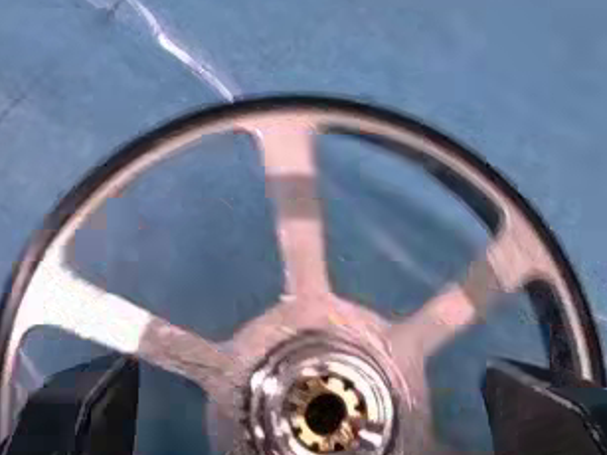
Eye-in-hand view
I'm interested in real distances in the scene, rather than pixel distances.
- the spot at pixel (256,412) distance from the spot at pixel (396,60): 89mm
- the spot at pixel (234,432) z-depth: 98mm
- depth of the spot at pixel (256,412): 98mm
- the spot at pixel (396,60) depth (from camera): 162mm
